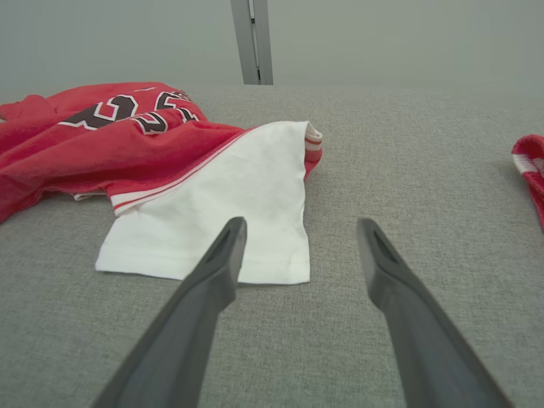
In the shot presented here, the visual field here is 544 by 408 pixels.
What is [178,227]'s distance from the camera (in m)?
0.188

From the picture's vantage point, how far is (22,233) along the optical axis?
21.0 centimetres

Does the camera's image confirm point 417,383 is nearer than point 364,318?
Yes

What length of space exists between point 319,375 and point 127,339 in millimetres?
102

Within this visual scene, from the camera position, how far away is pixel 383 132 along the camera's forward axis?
27.0 centimetres

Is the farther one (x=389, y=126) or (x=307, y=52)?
(x=307, y=52)

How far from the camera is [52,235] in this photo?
0.675ft

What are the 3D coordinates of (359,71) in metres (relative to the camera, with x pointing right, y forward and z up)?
(0.203, 0.633, 0.307)

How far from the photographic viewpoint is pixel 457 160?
23.0 centimetres

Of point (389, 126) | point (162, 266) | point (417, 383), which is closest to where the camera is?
point (417, 383)

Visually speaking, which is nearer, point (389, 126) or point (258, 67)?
point (389, 126)

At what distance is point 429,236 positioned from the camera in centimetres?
17.7

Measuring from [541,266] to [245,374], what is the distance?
0.602 ft

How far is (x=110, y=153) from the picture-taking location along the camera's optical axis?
20.3cm

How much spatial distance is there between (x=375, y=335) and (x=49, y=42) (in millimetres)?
983

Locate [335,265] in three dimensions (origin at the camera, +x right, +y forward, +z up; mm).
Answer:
(39, 168, -37)

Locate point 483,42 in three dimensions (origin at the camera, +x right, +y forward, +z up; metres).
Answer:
(0.442, 0.541, 0.338)

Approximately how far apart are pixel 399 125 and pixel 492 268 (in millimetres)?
169

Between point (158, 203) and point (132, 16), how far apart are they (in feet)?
2.215

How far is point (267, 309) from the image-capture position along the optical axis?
0.155 meters

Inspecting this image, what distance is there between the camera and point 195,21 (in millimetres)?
635

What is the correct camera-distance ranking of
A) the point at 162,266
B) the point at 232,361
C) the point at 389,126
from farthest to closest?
the point at 389,126 → the point at 162,266 → the point at 232,361

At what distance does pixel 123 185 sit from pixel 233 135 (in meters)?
0.088
